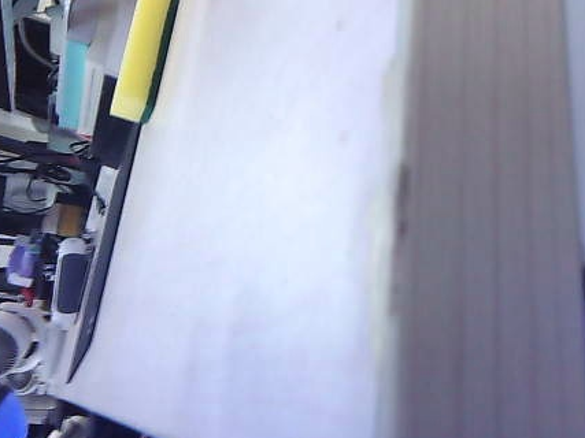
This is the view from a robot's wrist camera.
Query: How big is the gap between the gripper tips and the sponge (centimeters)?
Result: 45.0 centimetres.
